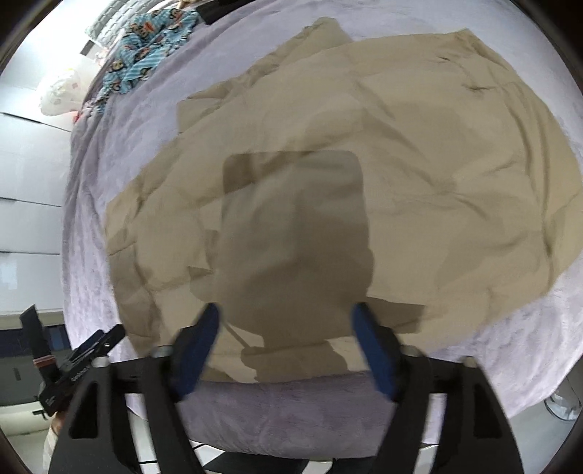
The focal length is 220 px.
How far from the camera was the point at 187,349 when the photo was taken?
0.077m

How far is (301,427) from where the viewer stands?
0.158 metres

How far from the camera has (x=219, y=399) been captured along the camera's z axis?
0.200 m

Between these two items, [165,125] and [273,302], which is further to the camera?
[165,125]

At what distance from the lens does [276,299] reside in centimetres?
15.3

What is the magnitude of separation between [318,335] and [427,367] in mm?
89

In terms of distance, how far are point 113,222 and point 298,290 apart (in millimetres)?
267

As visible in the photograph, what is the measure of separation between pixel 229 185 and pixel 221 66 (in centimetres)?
27.6

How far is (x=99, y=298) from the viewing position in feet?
1.154

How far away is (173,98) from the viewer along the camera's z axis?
30.6 cm

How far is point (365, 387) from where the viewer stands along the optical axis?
0.485ft

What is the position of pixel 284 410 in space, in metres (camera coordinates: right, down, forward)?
(-0.002, 0.148, 0.168)

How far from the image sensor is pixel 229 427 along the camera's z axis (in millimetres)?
183

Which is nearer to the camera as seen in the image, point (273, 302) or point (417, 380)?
point (417, 380)

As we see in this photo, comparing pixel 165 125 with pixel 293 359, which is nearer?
pixel 293 359

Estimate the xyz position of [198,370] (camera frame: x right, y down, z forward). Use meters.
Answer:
(-0.036, 0.050, 0.078)

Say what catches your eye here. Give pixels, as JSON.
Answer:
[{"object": "blue patterned garment", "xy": [145, 39]}, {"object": "jacket", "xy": [364, 190]}]

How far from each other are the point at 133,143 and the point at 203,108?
24.2 cm
